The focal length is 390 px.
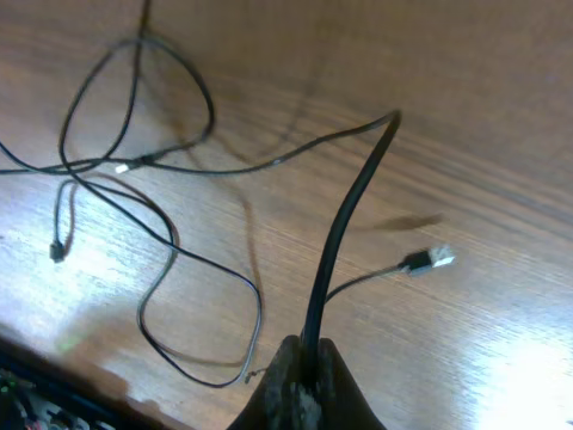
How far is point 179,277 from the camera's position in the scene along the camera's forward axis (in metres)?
0.353

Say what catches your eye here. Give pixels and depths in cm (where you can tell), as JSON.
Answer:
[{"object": "knot", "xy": [131, 120], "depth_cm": 32.8}, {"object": "black cable", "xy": [346, 215]}, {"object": "silver-tipped plug", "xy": [436, 256], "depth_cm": 27.1}]

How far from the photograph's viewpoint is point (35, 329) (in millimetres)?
434

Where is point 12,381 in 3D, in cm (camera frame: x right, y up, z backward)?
(-28.7, -17.5, -42.5)

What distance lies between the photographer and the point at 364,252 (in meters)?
0.289

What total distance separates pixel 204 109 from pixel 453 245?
0.211m

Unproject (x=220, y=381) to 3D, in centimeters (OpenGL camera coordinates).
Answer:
(-6.1, -15.6, -36.7)

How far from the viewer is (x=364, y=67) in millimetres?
258

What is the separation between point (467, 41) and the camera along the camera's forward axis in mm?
233

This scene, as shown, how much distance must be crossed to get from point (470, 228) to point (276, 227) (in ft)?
0.471

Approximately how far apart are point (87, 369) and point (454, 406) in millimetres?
365

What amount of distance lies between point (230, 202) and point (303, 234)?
0.065m

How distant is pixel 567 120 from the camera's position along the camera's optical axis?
8.85 inches

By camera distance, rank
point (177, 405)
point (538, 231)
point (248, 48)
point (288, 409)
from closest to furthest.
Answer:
point (288, 409) < point (538, 231) < point (248, 48) < point (177, 405)

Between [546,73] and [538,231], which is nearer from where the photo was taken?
[546,73]

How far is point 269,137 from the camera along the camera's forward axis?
29.2 cm

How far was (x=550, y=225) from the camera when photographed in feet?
0.793

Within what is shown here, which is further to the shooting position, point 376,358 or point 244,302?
point 244,302
